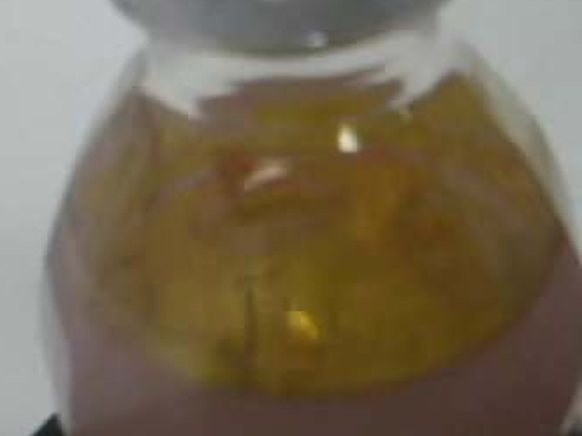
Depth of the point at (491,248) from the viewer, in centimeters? About 32.6cm.
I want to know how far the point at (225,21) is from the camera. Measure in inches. About 17.5in.
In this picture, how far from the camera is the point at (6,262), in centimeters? About 38.8cm.
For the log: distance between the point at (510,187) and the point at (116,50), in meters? About 0.251m.
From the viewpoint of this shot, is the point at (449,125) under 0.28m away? No.
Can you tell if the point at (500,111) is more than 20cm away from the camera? Yes.
